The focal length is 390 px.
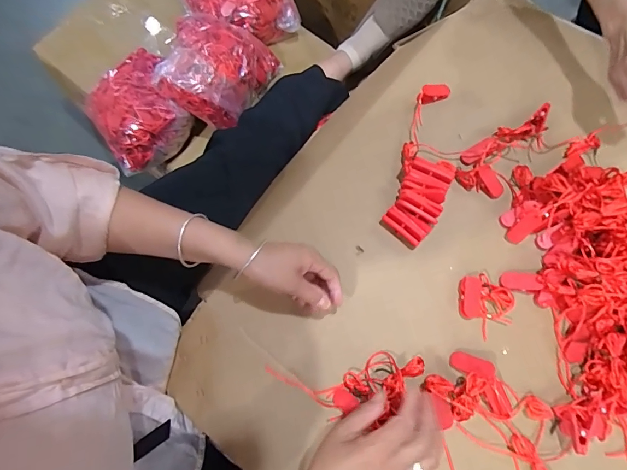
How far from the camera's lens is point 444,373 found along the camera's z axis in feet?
1.554

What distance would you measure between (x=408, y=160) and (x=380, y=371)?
0.282 m

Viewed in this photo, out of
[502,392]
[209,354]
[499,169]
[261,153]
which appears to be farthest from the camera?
[261,153]

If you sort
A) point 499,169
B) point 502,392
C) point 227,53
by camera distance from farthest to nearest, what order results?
point 227,53, point 499,169, point 502,392

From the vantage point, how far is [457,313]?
491 millimetres

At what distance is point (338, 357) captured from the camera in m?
0.488

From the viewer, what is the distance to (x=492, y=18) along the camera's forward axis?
2.159 feet

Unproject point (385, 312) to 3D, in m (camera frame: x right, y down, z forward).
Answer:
(0.092, 0.100, 0.500)

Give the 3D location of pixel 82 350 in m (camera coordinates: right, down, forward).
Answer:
(-0.187, 0.093, 0.315)

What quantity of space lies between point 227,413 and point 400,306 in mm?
255

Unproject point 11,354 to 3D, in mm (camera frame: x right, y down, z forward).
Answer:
(-196, 78, 253)

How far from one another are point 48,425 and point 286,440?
0.268m

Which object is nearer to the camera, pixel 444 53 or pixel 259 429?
pixel 259 429

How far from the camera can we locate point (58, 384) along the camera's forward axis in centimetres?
28.3

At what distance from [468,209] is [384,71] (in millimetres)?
317

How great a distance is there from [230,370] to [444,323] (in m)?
0.277

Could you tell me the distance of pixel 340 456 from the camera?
363mm

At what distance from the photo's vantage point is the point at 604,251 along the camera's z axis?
469 mm

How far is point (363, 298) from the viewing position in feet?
1.660

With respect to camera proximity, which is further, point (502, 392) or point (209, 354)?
point (209, 354)

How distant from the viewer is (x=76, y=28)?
0.980 meters

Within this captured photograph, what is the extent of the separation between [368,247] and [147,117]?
466mm

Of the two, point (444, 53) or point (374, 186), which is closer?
point (374, 186)
